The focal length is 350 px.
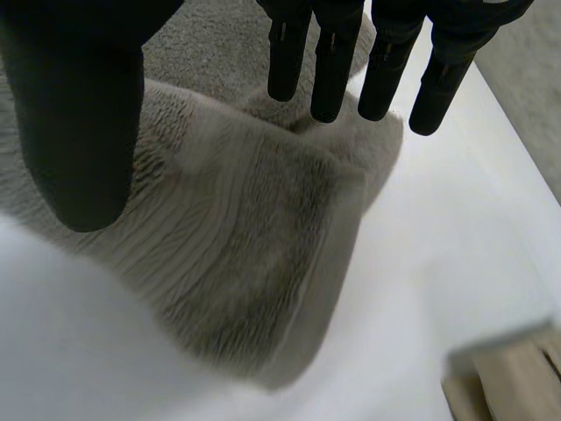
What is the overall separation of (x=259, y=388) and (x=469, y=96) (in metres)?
0.474

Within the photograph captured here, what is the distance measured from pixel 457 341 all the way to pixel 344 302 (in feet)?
0.357

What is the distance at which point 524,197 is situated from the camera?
0.425 metres

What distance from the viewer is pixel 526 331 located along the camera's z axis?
12.37 inches

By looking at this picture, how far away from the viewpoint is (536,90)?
485 millimetres

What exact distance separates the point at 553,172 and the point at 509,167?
0.342 feet

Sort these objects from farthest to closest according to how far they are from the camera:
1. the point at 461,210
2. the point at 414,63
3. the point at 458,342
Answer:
the point at 414,63, the point at 461,210, the point at 458,342

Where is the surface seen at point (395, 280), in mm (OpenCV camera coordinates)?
(87, 53, 254)

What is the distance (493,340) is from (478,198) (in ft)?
0.483

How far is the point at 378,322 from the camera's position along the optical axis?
23.0cm

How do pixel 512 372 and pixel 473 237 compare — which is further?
pixel 473 237

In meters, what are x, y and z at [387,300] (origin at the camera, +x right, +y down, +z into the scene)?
(0.077, 0.065, 0.242)

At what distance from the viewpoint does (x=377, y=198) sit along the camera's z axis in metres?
0.282

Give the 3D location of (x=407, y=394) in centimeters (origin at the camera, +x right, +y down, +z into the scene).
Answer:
(8.4, 12.0, 22.1)

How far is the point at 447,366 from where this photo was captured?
0.810ft

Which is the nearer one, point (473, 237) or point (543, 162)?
point (473, 237)

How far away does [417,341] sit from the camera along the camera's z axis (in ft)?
0.791

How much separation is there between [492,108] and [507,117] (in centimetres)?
4.1

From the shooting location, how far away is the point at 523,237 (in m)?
0.383

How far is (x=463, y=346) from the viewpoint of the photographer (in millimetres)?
264

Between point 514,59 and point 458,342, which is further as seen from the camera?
point 514,59

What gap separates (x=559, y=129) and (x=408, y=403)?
1.516 ft

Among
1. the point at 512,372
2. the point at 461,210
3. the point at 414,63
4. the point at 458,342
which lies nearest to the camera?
the point at 512,372
